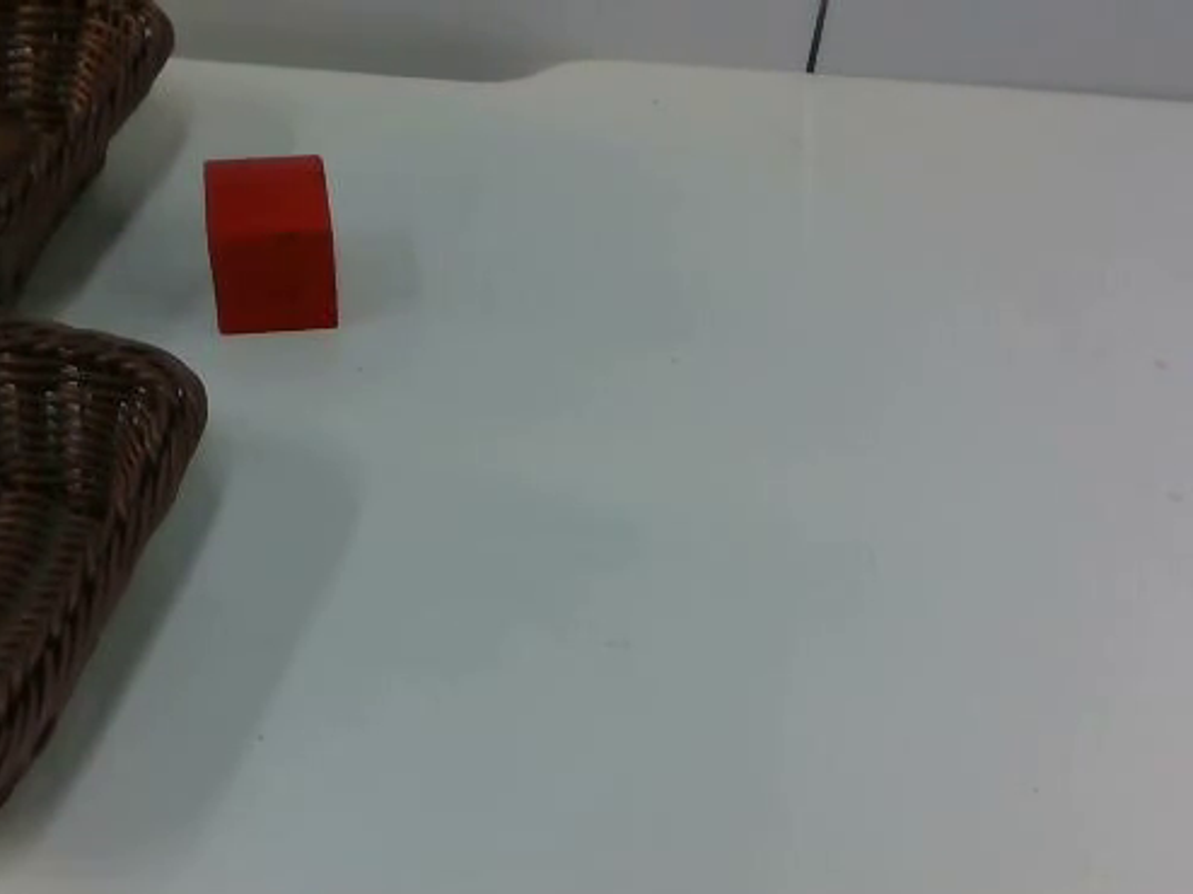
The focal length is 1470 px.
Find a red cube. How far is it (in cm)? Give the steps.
Pixel: (266, 204)
Edge pixels: (265, 159), (277, 328)
Apparent span = sqrt((277 - 265)^2 + (328 - 159)^2) = 169 px
Real span ≈ 6.5 cm
Distance from the camera = focal length * real span / apparent span = 1470 * 6.5 / 169 = 56.5 cm
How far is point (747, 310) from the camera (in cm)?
60.6
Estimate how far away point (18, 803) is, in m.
0.453
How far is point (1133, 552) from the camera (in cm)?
51.7
